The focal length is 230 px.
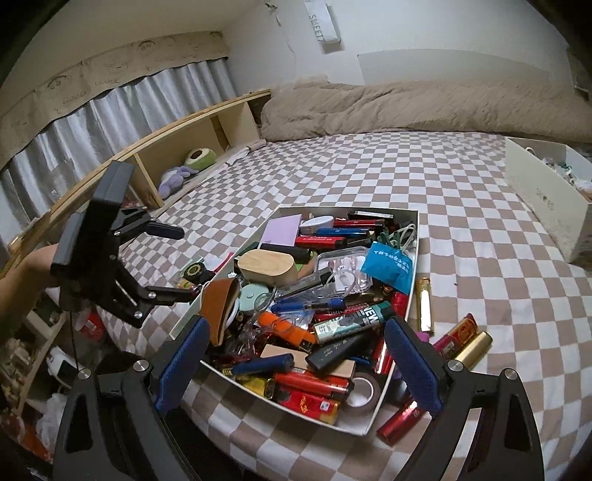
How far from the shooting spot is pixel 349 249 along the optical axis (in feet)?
0.994

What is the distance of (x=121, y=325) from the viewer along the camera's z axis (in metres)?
0.369

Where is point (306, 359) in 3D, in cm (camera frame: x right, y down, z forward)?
(0.7, 9.6, 19.5)

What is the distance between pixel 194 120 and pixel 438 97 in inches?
42.19

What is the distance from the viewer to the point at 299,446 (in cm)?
16.5

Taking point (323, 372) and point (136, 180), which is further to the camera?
point (136, 180)

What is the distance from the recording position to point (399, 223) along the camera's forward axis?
331 millimetres

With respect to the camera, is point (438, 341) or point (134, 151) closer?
point (438, 341)

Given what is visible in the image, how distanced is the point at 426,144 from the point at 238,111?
3.296 ft

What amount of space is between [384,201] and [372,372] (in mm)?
361

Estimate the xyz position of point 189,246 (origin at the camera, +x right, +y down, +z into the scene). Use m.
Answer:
(-0.272, -0.021, 0.526)

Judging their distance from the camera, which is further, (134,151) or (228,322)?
(134,151)

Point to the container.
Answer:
(414, 255)

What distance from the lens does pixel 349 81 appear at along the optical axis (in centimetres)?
100.6

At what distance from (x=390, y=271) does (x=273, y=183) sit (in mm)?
534

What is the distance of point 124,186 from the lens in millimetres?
145

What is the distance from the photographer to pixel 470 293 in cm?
22.9

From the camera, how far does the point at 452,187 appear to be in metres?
0.418
